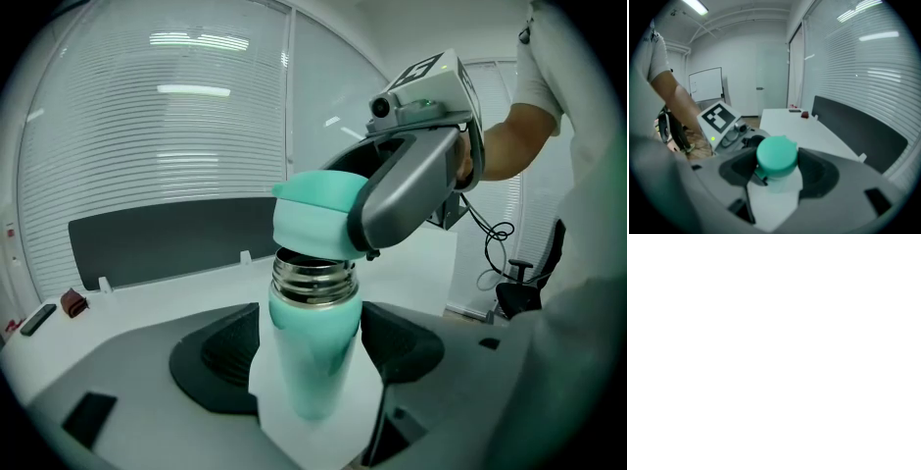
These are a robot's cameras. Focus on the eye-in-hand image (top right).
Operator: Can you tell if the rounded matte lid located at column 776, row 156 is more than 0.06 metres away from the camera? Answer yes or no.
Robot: yes
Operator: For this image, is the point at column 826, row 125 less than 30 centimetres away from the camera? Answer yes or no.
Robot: no
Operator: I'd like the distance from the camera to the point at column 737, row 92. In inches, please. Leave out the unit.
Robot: 81.8
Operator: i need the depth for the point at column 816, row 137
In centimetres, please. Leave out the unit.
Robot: 45.0
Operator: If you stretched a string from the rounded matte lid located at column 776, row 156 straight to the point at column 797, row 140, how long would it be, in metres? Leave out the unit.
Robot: 0.404
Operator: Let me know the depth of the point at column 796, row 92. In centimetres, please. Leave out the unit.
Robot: 234.8
